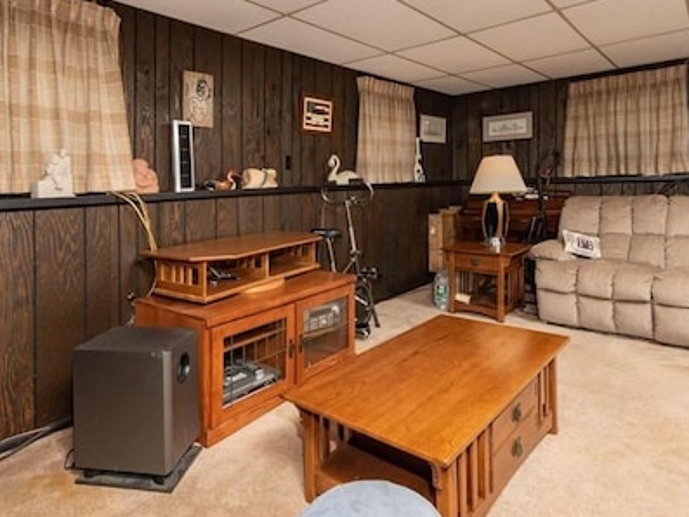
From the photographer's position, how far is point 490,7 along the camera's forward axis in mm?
2651

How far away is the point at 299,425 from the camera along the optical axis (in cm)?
223

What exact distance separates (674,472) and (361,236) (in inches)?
105

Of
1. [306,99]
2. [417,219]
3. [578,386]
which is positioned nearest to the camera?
[578,386]

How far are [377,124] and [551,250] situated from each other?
1.83m

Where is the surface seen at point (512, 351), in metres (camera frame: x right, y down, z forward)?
(0.72, 0.40, 2.10)

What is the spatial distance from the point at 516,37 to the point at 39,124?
304cm

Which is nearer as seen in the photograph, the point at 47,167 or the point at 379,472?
the point at 379,472

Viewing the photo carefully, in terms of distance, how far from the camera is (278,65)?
3271 mm

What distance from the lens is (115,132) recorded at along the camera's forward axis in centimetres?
225

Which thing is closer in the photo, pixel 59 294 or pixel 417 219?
pixel 59 294

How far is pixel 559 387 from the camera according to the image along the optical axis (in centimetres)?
274

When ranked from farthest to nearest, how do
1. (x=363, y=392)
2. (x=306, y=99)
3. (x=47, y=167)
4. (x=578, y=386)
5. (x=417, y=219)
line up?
(x=417, y=219), (x=306, y=99), (x=578, y=386), (x=47, y=167), (x=363, y=392)

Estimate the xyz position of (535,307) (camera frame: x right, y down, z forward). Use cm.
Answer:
(169, 42, 432)

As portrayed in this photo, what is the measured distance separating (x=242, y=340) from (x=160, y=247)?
775mm

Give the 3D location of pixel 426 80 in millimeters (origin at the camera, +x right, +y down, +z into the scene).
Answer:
(776, -1753, 4441)

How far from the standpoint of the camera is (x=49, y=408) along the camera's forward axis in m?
2.13

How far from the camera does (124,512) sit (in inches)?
63.6

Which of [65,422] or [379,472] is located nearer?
[379,472]

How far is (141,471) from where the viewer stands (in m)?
1.74

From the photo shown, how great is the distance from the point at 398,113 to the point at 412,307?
6.13 ft

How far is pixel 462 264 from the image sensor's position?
13.5 ft

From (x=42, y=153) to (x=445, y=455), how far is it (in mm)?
2114
